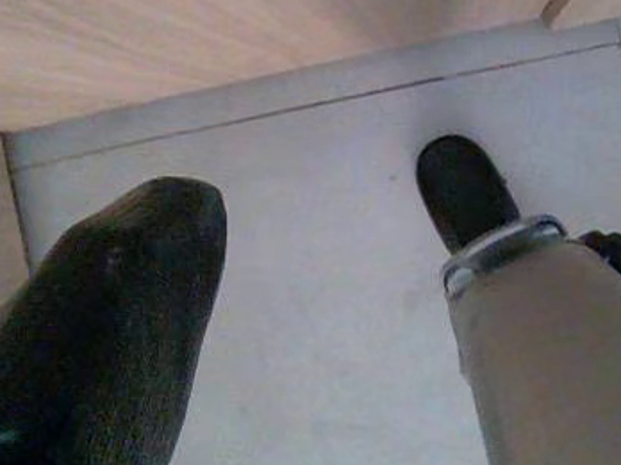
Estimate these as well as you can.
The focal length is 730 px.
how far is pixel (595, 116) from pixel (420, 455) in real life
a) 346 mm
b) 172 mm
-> a)
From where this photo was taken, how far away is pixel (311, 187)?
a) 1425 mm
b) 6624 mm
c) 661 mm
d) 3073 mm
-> c)
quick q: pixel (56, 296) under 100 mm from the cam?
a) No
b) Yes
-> b)
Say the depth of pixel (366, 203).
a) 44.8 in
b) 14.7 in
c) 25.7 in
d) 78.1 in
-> c)
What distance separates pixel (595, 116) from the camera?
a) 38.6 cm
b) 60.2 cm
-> b)
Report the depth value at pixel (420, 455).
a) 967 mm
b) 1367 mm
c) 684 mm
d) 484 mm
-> c)
